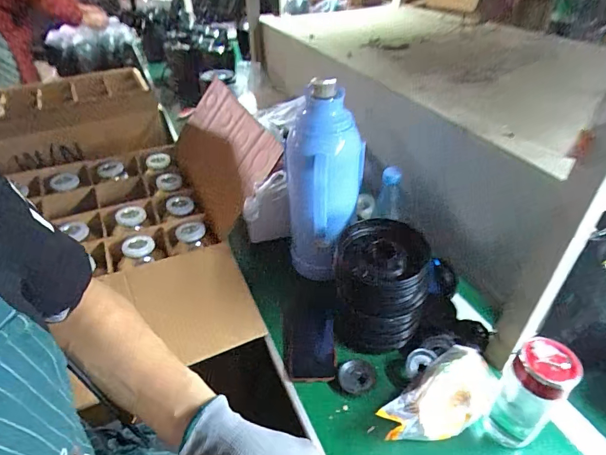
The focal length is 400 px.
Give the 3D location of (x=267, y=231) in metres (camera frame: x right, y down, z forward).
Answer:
(-0.077, 0.008, 0.862)

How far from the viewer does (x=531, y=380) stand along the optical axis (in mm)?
464

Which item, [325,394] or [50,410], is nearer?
[50,410]

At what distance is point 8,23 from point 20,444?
257.0 cm

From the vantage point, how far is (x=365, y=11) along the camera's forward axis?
1.675 metres

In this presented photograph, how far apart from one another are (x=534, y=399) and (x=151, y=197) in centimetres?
83.2

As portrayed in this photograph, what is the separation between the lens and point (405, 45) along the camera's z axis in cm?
106.6

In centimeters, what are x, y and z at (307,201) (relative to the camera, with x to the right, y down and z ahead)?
(0.9, -4.8, 72.7)

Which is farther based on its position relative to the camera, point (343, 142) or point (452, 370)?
point (343, 142)

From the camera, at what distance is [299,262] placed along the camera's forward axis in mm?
807

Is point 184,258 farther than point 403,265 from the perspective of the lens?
Yes

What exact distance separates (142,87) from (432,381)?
124.5 cm

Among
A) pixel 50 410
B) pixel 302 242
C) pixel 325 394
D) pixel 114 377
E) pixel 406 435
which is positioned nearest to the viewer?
pixel 50 410

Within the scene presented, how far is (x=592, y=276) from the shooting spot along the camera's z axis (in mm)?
618

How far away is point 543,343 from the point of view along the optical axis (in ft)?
1.550

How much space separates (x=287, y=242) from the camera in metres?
0.849

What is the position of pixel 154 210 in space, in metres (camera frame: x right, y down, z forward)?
(-0.332, -0.038, 0.905)

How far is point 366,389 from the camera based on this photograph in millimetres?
595

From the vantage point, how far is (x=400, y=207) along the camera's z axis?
736 mm

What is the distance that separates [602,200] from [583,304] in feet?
0.914

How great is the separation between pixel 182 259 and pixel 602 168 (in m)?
0.683

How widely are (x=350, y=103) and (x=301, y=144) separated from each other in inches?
6.92

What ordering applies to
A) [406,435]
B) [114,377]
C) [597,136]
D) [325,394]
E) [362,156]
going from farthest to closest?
[362,156]
[325,394]
[406,435]
[597,136]
[114,377]
